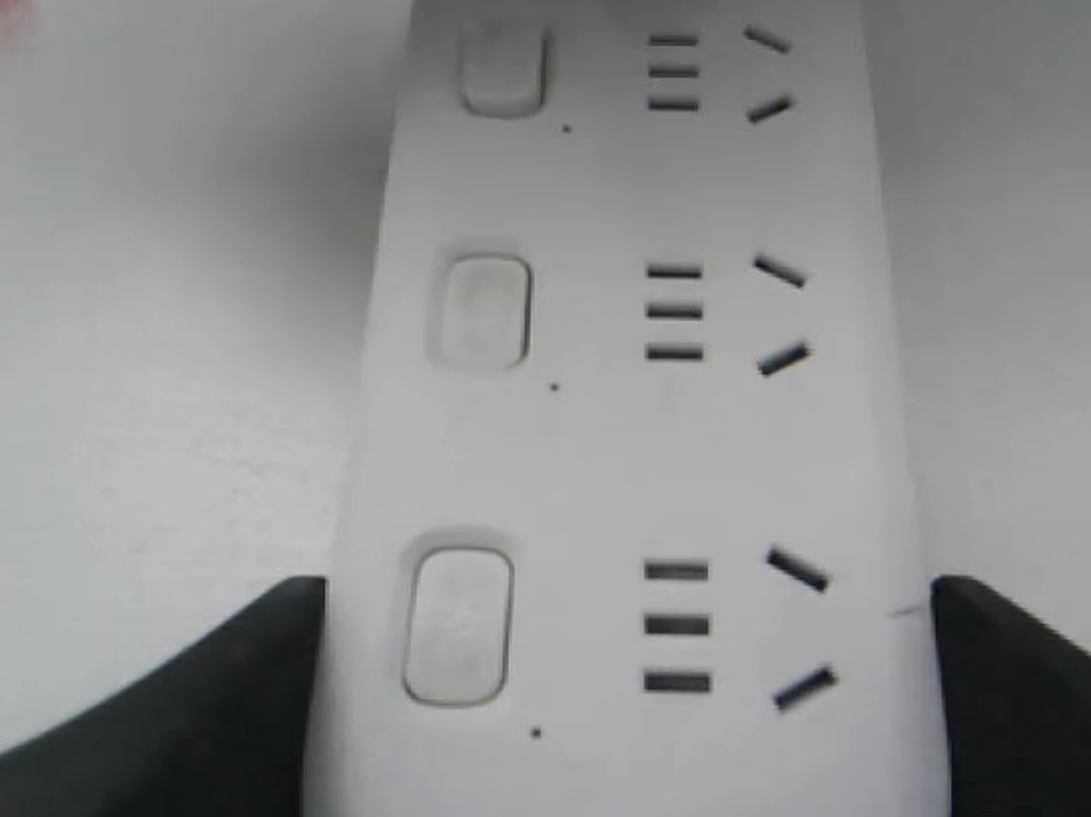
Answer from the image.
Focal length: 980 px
If someone pokes the right side of the switch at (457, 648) from the camera's perspective, does it slide farther or closer with respect to the power strip?
Answer: Farther.
Which side of the switch is the midpoint between the switch and the power strip, right or left?
Answer: Right.
